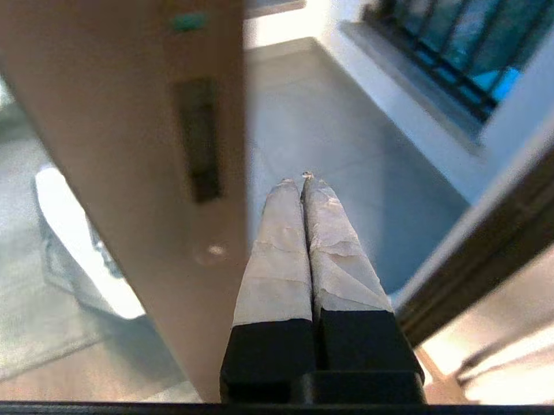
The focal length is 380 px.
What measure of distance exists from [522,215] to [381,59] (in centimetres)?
110.5

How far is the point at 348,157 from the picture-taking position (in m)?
1.627

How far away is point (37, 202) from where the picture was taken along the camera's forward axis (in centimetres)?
136.1

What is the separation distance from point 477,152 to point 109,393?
142.1 centimetres

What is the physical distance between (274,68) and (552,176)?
5.207 feet

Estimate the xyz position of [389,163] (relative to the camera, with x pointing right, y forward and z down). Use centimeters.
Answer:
(47.6, 161.3, -18.7)

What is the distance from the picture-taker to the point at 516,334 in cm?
80.8

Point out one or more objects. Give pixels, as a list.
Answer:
- stile (127, 143)

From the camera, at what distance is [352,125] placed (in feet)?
5.689

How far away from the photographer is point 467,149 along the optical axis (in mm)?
1338

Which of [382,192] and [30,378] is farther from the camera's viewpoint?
[382,192]

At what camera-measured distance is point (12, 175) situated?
1.426 meters

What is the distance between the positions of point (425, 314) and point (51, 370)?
3.533 feet

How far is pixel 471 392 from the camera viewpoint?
3.381 feet

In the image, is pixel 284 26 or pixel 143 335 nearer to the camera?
pixel 143 335

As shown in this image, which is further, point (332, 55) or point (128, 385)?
point (332, 55)

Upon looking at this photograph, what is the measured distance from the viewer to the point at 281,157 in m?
1.607

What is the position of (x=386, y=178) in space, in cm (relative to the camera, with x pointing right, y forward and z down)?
(45.3, 156.9, -11.9)
